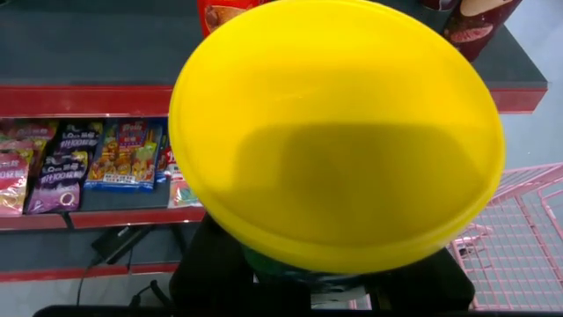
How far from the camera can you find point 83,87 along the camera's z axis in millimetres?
341

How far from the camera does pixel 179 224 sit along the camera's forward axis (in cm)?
107.9

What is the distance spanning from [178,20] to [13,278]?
1.14 metres

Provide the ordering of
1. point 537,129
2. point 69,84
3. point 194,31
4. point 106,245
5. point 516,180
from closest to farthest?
point 69,84 → point 194,31 → point 516,180 → point 106,245 → point 537,129

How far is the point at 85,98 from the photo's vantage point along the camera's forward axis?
34.8 centimetres

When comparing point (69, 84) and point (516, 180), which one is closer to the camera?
point (69, 84)

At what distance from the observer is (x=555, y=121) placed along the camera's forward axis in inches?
66.98

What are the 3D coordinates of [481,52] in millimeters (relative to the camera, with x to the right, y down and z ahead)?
(314, -173, 439)

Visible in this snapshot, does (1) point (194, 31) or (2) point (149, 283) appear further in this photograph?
(2) point (149, 283)

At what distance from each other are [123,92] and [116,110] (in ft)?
0.09

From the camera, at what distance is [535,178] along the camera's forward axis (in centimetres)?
67.5

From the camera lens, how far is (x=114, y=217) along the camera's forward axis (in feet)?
2.30

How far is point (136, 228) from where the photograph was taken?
1.03 metres

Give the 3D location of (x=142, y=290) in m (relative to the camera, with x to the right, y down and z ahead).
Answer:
(-0.501, 0.462, 1.039)

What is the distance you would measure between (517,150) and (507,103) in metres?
1.51

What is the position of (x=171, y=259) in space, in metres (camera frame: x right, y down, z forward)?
(-0.388, 0.347, 1.030)

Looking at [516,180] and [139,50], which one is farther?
[516,180]

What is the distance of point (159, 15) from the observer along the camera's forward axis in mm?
421

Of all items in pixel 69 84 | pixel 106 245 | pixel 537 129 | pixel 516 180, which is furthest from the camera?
pixel 537 129

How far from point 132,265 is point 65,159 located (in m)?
0.47

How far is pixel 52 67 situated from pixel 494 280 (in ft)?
4.84

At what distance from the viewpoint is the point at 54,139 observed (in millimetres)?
765

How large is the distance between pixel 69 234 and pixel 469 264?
1.54 meters
